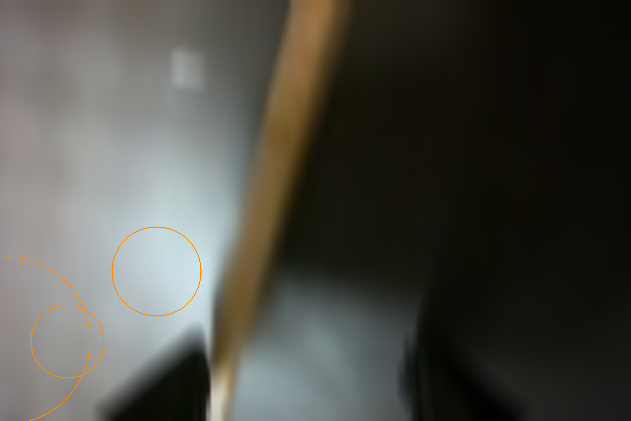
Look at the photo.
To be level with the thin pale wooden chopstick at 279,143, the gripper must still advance 0.5 inches.
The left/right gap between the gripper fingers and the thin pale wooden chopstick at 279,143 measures 0.2 inches left.
